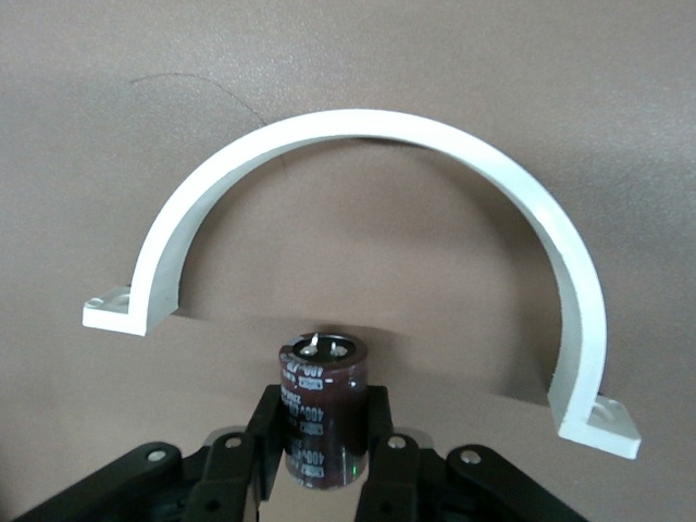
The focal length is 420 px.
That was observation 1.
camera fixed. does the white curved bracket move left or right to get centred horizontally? left
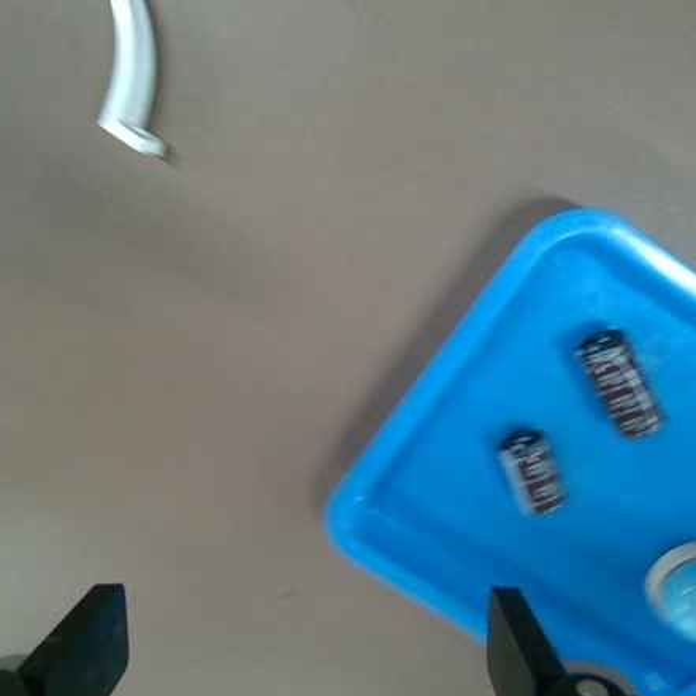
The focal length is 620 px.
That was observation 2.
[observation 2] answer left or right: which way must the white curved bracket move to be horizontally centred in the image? right
